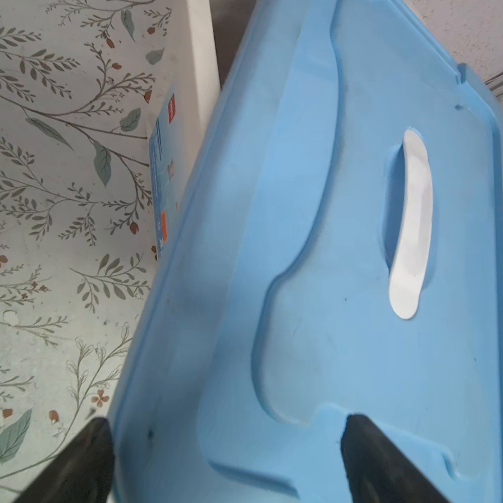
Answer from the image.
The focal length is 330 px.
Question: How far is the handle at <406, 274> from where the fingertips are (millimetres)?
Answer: 111 millimetres.

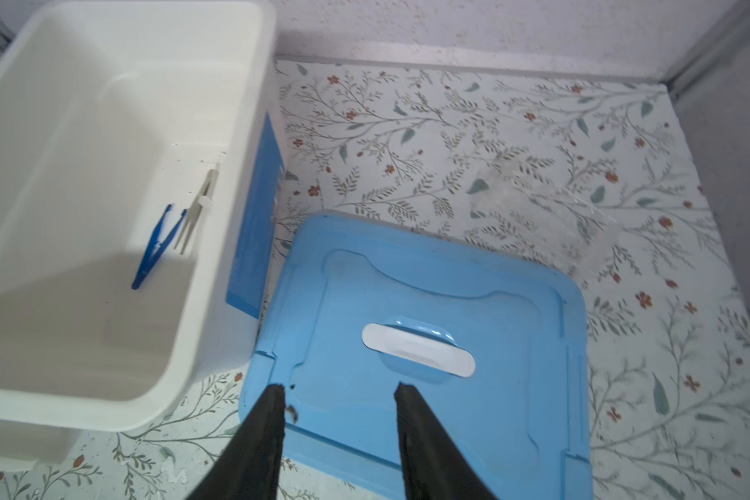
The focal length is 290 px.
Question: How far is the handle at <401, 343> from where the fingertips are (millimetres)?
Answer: 220 millimetres.

